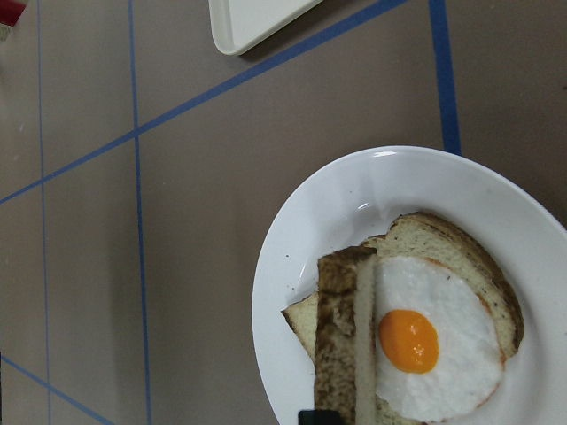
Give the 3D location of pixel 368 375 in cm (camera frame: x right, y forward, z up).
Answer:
(4.0, 19.5, -7.8)

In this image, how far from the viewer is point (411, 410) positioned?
21.4 centimetres

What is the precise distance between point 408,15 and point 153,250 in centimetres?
36.5

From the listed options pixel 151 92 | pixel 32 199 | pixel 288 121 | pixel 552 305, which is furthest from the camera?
pixel 32 199

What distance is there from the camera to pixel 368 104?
0.28 m

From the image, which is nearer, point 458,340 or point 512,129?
point 458,340

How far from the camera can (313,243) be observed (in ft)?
0.95

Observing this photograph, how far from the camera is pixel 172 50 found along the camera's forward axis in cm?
45.7

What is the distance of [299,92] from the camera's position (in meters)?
0.33

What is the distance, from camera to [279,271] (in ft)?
1.01

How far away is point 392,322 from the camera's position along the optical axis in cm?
21.3

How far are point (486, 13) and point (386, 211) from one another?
12.4 centimetres

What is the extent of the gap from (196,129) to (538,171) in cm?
31.4

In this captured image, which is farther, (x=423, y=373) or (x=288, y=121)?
(x=288, y=121)

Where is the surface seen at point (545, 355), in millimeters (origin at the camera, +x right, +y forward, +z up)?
(119, 186, -66)

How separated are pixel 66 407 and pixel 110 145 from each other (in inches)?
17.91

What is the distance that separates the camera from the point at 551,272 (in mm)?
182

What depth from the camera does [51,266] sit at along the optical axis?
2.409ft

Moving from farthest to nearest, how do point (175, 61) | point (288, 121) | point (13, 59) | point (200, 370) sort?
point (13, 59), point (175, 61), point (200, 370), point (288, 121)

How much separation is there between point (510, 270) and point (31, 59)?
3.119ft

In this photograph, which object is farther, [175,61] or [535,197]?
[175,61]

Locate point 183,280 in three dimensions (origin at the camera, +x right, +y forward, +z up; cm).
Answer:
(-10.8, 43.8, -7.4)

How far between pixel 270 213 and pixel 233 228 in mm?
52
